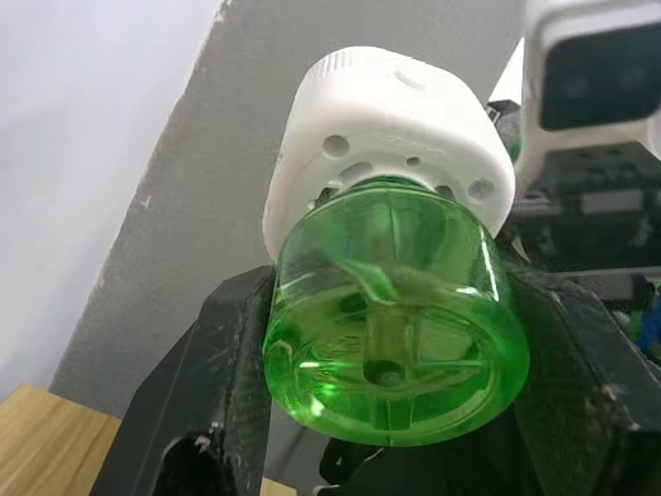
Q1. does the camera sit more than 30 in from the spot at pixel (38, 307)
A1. No

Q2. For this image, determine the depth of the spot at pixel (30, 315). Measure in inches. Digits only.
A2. 17.6

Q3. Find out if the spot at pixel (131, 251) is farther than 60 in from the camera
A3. No

